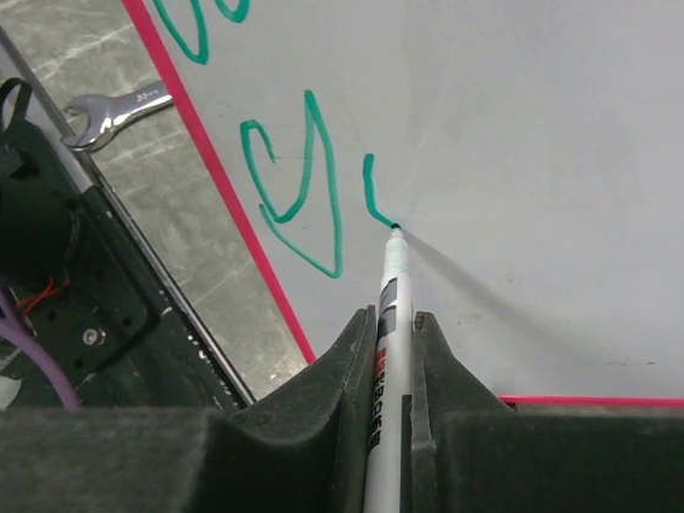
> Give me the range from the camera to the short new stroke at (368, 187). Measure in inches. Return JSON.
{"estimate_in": 7.1}
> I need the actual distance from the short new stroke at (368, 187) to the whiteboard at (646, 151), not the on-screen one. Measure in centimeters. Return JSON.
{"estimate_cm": 8.8}
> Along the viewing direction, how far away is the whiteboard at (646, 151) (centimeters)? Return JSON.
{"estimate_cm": 14.0}
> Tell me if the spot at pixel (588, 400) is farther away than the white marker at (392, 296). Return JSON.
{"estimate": true}
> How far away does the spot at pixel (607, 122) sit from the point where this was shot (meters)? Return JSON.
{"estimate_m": 0.137}
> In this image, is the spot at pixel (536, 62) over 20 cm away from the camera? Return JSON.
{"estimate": false}
